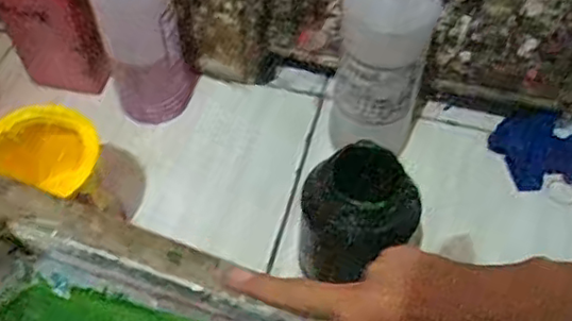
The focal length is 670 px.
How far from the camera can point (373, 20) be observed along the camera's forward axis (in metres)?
0.557

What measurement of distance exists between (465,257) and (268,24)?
0.330 m

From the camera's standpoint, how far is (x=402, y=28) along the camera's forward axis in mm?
567

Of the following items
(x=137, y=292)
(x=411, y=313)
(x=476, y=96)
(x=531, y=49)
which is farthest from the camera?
(x=476, y=96)

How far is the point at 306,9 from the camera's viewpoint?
26.89 inches

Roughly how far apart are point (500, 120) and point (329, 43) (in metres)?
0.204

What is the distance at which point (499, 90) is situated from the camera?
69.8 centimetres

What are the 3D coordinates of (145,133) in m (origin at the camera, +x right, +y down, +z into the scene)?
(-0.157, -0.030, 0.736)

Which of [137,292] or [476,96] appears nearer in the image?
[137,292]

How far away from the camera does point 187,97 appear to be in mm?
739

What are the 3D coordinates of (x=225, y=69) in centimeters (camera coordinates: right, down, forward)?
(-7.0, -10.5, 76.7)

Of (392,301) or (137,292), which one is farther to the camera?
(137,292)

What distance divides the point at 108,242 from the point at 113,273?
31mm

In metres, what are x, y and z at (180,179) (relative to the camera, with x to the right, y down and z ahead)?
(-0.115, 0.020, 0.721)

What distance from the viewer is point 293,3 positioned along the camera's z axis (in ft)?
2.227

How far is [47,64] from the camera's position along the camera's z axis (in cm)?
74.0

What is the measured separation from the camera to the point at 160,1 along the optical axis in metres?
0.623

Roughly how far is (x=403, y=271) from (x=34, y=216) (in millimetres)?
211

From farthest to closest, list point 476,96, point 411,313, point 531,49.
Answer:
point 476,96, point 531,49, point 411,313

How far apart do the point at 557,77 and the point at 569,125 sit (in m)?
0.098

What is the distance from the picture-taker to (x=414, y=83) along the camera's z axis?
62.6 cm

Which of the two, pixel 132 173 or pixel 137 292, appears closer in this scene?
pixel 137 292

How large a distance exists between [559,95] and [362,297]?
1.310ft
